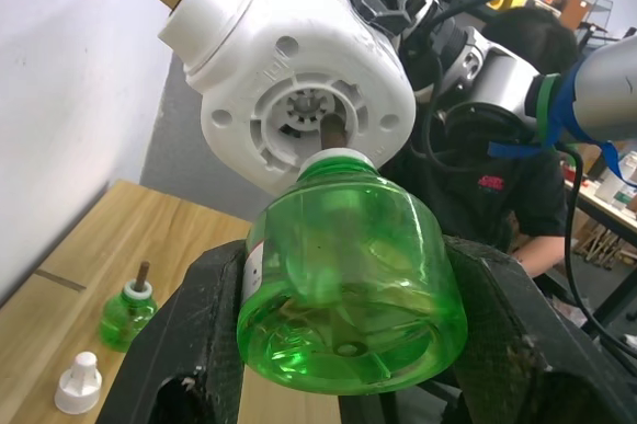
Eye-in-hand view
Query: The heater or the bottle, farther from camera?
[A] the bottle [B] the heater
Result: B
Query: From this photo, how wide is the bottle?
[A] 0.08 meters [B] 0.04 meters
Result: B
